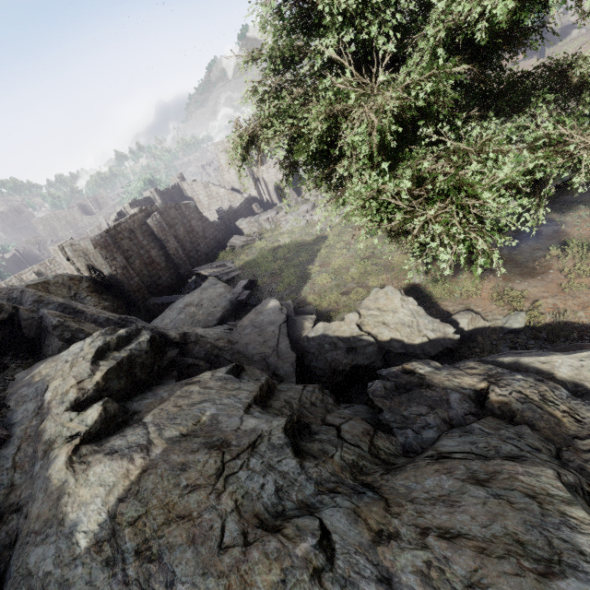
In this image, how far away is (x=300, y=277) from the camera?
19453 mm

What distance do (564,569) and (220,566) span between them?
2701 millimetres

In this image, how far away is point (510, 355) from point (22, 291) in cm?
1827

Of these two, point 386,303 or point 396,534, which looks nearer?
point 396,534

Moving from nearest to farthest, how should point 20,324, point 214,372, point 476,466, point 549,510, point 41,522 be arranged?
1. point 549,510
2. point 476,466
3. point 41,522
4. point 214,372
5. point 20,324

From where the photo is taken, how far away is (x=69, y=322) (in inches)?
353

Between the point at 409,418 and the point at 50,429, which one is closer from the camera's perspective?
the point at 409,418

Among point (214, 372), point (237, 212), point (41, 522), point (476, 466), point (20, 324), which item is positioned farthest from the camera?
point (237, 212)

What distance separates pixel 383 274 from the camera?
15.8 meters

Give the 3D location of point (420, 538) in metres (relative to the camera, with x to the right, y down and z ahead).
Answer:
(1.09, 2.11, 2.56)

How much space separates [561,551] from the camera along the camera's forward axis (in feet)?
7.32

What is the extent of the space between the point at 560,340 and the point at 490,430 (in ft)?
23.9

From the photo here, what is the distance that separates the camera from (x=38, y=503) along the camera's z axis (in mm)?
3953

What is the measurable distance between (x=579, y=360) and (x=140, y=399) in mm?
8956

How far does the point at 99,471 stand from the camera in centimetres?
392

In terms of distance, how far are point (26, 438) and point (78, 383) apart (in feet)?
3.80

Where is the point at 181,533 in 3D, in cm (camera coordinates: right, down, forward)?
(-118, 246, 304)

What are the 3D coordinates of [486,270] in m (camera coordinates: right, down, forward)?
(8.29, -1.06, 12.79)

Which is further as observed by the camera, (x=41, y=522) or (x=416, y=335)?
(x=416, y=335)

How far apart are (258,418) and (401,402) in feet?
8.82

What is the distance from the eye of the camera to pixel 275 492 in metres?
3.31

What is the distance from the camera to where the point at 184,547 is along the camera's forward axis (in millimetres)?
2941

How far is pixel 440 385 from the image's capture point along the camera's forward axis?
18.2 ft
